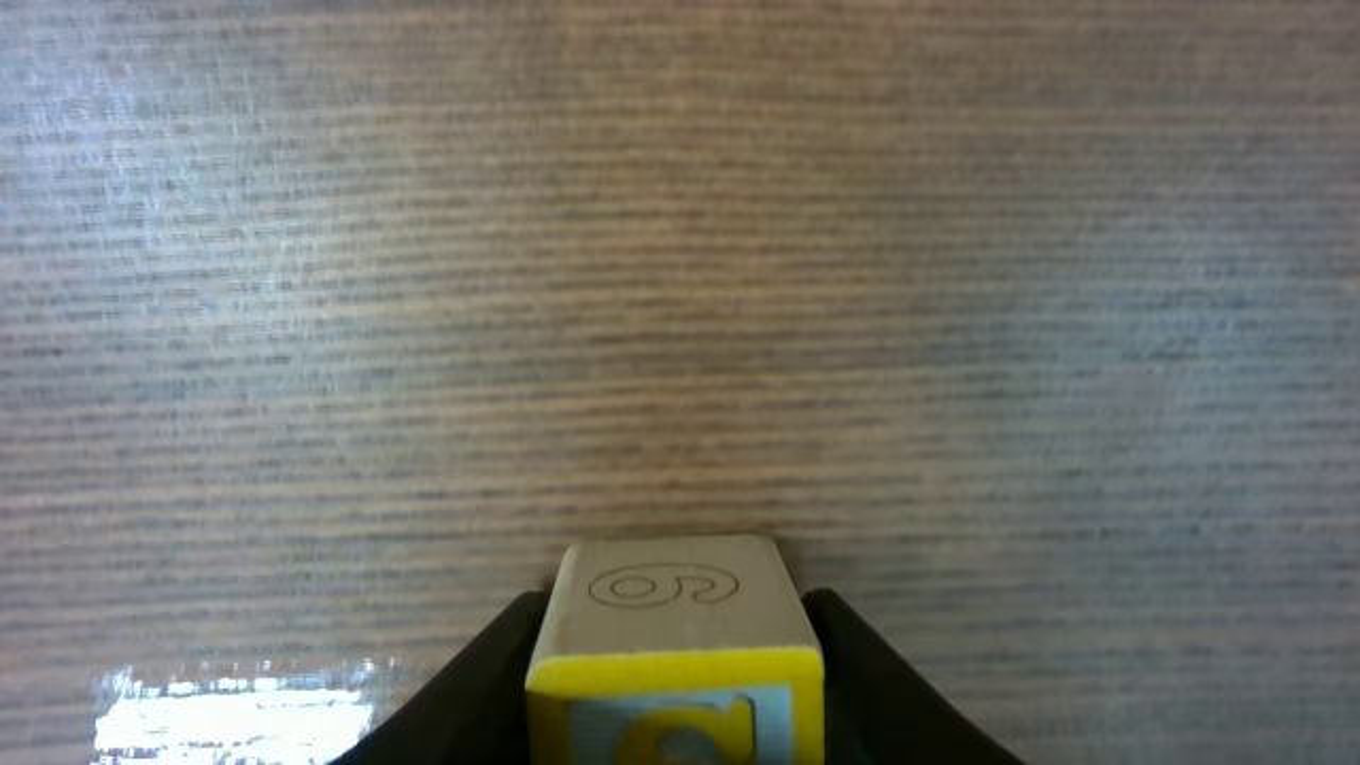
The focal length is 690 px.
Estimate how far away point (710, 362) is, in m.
0.096
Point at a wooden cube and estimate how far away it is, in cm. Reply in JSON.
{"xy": [676, 655], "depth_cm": 6.9}
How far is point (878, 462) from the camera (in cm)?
10.0
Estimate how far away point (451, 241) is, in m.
0.094
